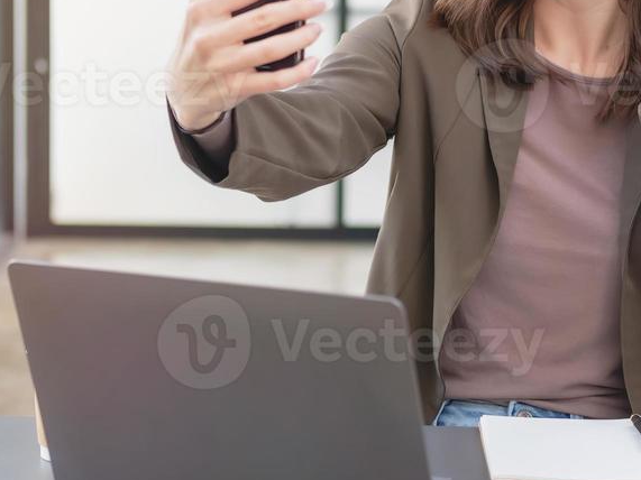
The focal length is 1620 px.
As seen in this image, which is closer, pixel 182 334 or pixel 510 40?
pixel 182 334

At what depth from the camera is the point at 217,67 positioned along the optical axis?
1338mm

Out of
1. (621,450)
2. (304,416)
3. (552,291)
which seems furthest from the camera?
(552,291)

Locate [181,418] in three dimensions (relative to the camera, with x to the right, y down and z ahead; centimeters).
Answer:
(-9, 12, 109)

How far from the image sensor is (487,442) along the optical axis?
1.35 m

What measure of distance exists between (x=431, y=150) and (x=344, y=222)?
4222 mm

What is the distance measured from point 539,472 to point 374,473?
263mm

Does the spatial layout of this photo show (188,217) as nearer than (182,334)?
No

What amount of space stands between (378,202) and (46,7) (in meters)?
1.41

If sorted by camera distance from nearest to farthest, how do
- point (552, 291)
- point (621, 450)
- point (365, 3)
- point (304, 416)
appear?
point (304, 416) < point (621, 450) < point (552, 291) < point (365, 3)

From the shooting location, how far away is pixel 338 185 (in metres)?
6.00

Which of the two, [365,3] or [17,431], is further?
[365,3]

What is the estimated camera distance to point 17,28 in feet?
18.7

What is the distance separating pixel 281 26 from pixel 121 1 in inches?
182

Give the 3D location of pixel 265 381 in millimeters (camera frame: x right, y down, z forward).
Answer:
(-35, 91, 1048)

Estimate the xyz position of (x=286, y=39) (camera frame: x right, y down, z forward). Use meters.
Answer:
(-0.03, -0.17, 1.33)

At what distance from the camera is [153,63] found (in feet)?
19.4

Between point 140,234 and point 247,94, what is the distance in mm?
4686

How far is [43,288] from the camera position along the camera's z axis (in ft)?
3.57

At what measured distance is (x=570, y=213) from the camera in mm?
1728

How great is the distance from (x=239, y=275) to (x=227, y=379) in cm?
437

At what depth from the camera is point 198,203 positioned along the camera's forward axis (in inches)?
239

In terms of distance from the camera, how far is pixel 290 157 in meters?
1.60
